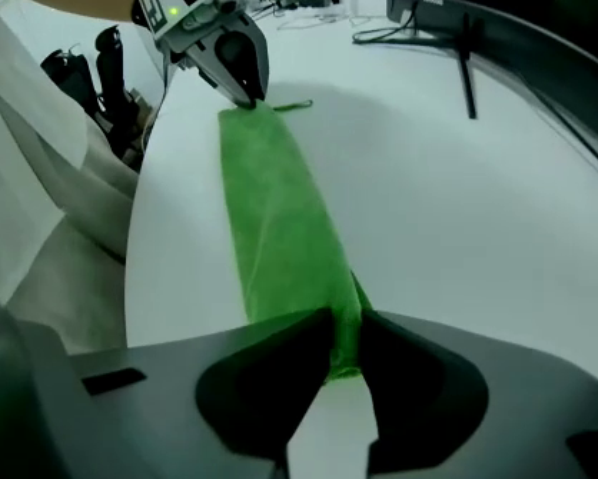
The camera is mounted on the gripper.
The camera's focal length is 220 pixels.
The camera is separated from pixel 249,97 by 233 mm.
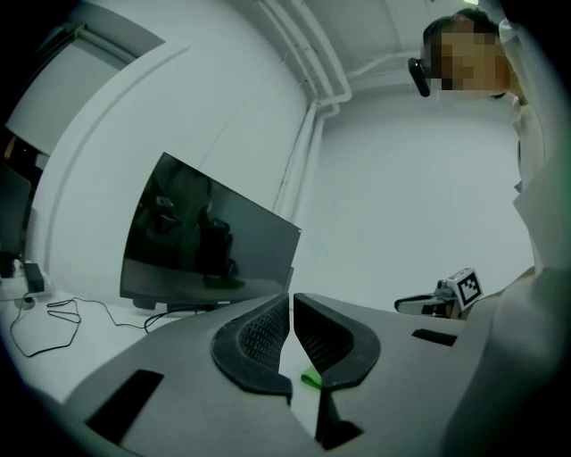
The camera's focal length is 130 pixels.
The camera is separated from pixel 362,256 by 879 mm.
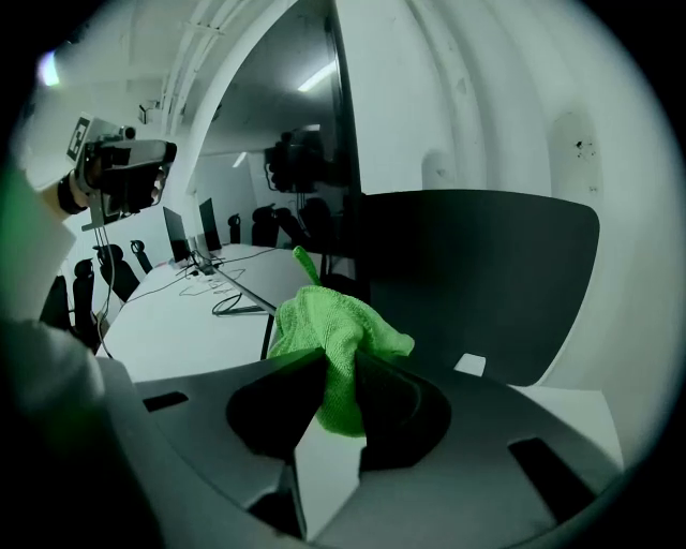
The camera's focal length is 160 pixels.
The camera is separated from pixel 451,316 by 170 mm.
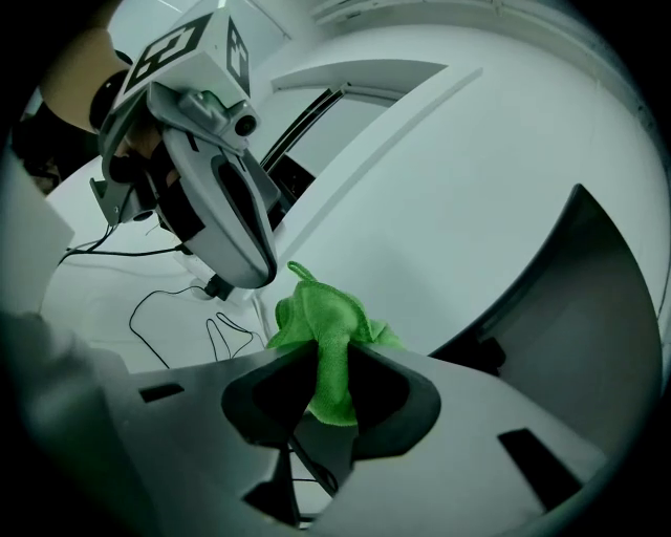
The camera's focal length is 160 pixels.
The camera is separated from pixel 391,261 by 333 mm.
